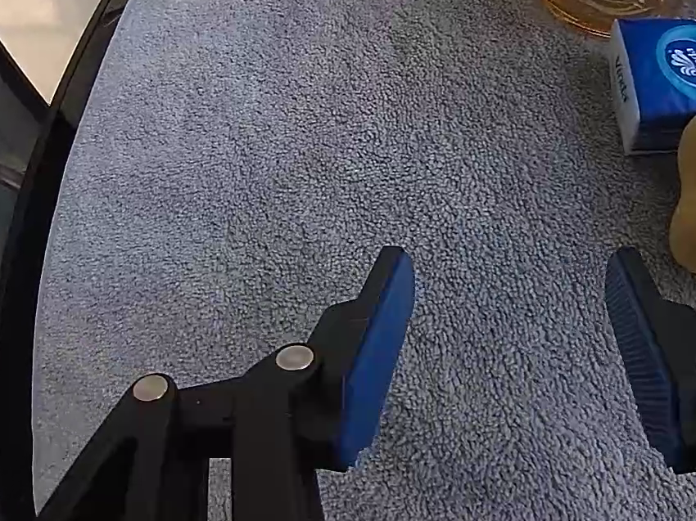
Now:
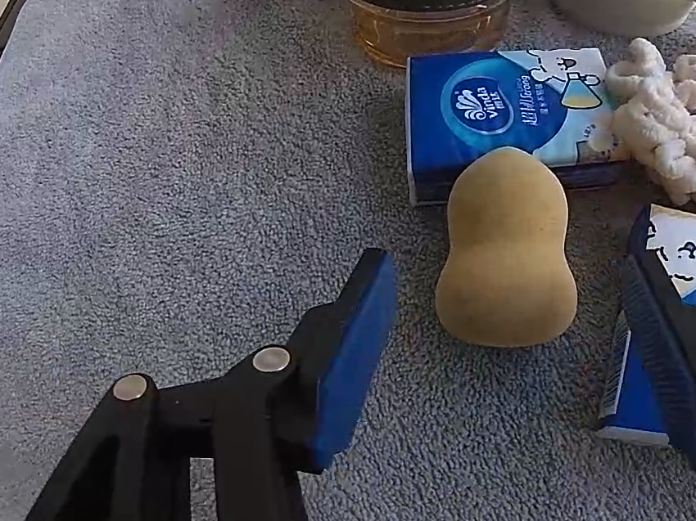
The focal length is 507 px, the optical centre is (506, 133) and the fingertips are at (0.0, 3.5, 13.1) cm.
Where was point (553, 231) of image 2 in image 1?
out of view
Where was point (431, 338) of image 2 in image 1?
[655, 276]
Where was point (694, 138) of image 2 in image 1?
out of view
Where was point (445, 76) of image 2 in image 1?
[656, 36]
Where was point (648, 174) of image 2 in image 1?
out of view
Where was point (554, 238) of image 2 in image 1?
out of view
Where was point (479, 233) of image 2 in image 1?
out of view
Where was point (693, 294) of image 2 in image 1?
out of view
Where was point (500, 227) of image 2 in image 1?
out of view
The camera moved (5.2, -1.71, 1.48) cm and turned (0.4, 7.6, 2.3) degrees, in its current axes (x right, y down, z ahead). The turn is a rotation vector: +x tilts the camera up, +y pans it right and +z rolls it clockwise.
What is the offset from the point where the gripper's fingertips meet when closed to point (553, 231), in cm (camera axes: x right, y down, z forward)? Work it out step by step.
Match in image 1: out of view, so can't triangulate
Depth ≈ 13.7 cm
Right of the camera = (x − centre x) × depth / focal length = (553 − 506) × 13.7 / 507 = 1.3 cm
Down from the camera = (y − centre y) × depth / focal length = (231 − 133) × 13.7 / 507 = 2.6 cm
From the fingertips = (right, down, depth) − fingertips = (1.3, 2.6, 13.7) − (0.0, 3.5, 13.1) = (1.3, -0.9, 0.6) cm
Is that point where the fingertips would close? maybe
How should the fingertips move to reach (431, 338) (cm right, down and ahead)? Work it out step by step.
Match in image 1: (655, 276)
Lens distortion: too large to triangulate
Depth ≈ 14.7 cm
Right of the camera ≈ -2.3 cm
Down from the camera ≈ 6.4 cm
From the fingertips = (right, down, depth) − fingertips = (-2.3, 6.4, 14.7) − (0.0, 3.5, 13.1) = (-2.3, 2.9, 1.6) cm
Is that point where the fingertips would close? no
